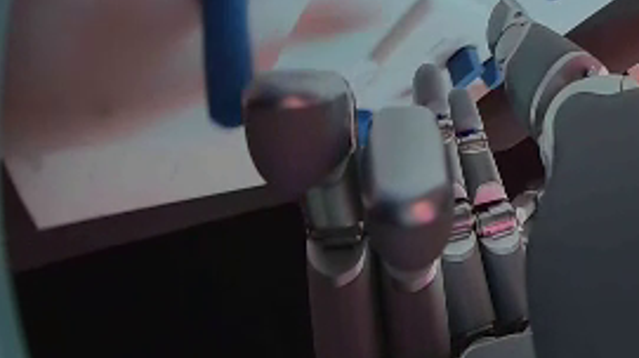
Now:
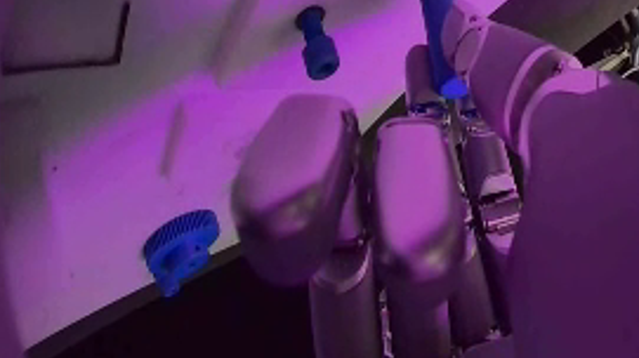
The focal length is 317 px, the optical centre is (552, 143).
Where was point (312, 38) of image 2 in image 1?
out of view
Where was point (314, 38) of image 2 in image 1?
out of view
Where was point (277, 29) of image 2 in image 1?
out of view
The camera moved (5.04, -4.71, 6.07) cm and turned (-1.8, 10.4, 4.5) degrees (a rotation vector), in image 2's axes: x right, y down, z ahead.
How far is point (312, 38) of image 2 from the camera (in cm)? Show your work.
Same point in image 1: out of view, so can't triangulate
Estimated depth: about 9.5 cm
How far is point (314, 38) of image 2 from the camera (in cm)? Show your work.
Same point in image 1: out of view, so can't triangulate
Estimated depth: about 9.5 cm
